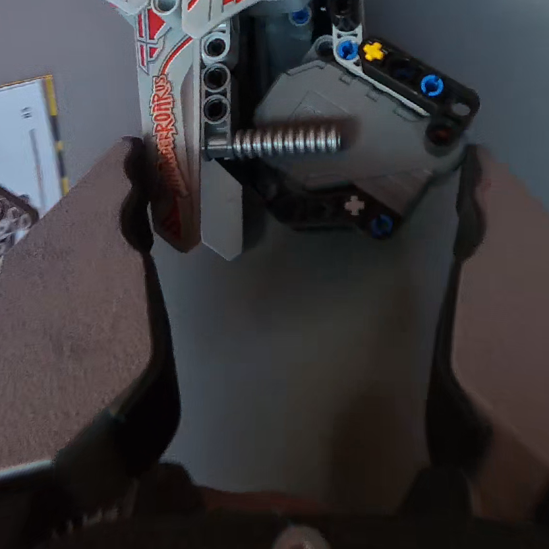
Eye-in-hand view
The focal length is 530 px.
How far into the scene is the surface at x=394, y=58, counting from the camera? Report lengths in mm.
118 mm
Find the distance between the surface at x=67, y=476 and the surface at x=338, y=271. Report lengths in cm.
11.2 cm
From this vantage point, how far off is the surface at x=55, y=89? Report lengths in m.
0.175 m
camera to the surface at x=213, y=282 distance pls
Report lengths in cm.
16.7 cm
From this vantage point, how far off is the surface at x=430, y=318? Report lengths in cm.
16.6 cm
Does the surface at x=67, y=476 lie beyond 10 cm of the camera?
No
